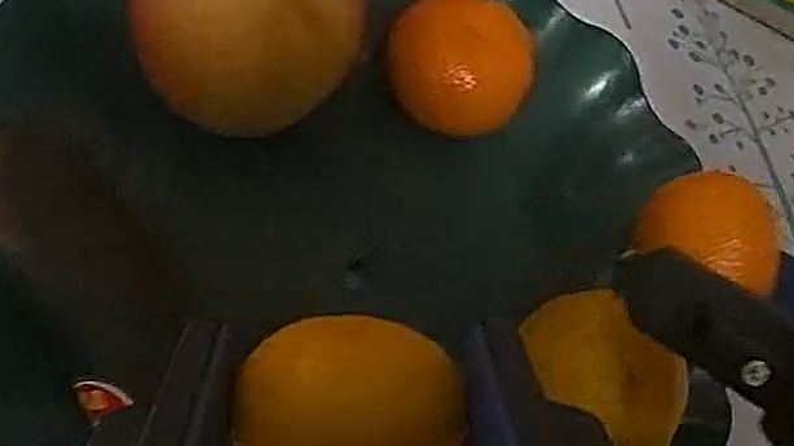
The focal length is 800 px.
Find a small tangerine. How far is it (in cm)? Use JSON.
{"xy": [459, 61], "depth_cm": 22.9}
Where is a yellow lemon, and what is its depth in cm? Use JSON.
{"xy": [614, 383], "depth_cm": 17.8}
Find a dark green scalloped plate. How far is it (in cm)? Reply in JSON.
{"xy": [538, 171], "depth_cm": 25.6}
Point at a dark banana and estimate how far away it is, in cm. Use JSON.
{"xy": [58, 225], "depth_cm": 17.1}
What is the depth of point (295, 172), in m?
0.23
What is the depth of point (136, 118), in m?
0.21
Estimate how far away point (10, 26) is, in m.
0.20
